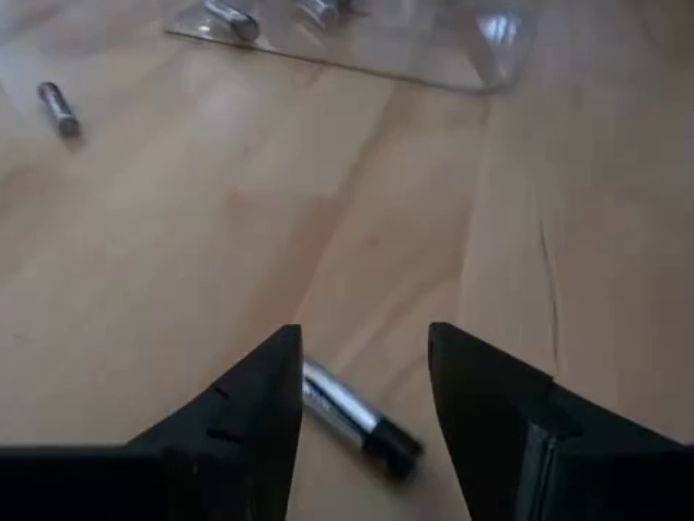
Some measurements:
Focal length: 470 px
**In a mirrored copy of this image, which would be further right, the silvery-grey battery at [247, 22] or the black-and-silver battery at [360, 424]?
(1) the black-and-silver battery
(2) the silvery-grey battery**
(2) the silvery-grey battery

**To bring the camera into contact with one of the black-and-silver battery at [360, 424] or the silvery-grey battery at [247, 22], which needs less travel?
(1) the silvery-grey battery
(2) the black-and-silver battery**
(2) the black-and-silver battery

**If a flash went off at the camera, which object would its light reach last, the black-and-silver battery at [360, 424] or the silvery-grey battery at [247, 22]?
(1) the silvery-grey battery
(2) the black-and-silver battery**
(1) the silvery-grey battery

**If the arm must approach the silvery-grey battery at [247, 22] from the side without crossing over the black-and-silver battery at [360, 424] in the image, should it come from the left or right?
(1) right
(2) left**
(2) left

